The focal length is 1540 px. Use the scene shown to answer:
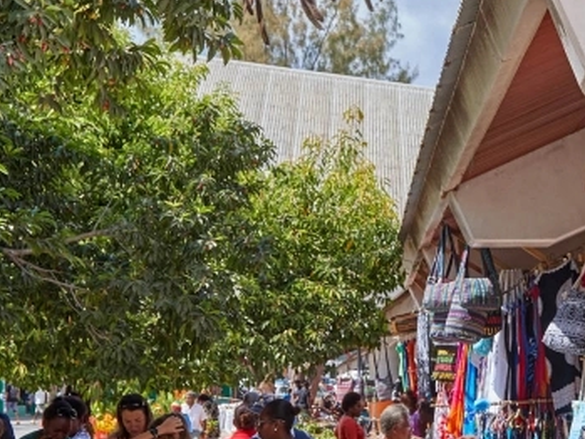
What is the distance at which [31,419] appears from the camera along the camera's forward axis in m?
49.8

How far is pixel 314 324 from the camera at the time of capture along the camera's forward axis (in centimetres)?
2076

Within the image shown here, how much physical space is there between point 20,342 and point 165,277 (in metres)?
2.08

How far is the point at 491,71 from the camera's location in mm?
7312

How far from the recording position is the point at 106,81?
29.3 ft

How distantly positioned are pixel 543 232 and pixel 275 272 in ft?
33.6

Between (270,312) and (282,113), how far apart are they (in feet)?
76.2

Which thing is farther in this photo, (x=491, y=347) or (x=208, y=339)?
(x=491, y=347)

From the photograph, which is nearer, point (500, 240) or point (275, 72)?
point (500, 240)

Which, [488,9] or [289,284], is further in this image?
[289,284]

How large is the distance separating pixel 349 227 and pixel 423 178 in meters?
10.7

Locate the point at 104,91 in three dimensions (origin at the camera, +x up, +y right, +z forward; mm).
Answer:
(741, -1088, 9073)

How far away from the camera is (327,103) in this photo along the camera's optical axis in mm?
43573

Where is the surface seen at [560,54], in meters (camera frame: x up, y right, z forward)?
(0.85, 1.39, 7.96)

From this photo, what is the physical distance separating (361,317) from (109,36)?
1312 cm

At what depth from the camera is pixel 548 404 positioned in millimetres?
12390

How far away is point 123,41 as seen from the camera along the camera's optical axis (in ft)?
33.6

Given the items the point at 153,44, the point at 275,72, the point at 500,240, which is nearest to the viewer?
the point at 153,44

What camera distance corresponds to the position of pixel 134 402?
35.4 feet

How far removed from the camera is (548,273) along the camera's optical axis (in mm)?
11881

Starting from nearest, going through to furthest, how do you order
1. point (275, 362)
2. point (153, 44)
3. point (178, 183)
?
point (153, 44)
point (178, 183)
point (275, 362)

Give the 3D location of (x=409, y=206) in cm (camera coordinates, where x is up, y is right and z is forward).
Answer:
(12, 112, 1462)

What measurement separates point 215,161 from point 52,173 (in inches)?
113
